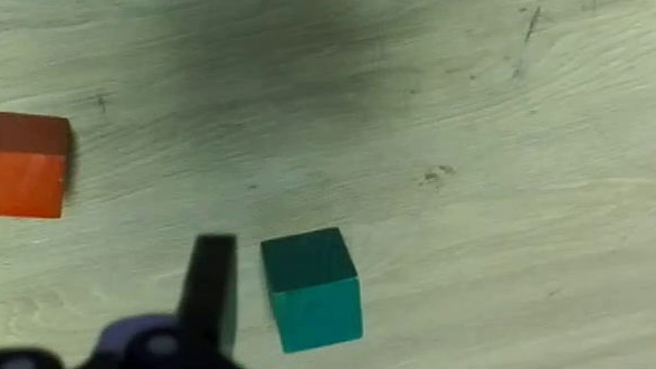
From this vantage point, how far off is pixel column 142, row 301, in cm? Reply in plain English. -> Maybe 49.5 cm.
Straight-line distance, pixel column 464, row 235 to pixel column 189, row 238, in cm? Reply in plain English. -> Somewhere around 17.8 cm.
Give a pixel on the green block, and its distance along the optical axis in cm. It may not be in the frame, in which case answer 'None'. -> column 314, row 294, 46.4 cm
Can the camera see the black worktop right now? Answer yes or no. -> No.
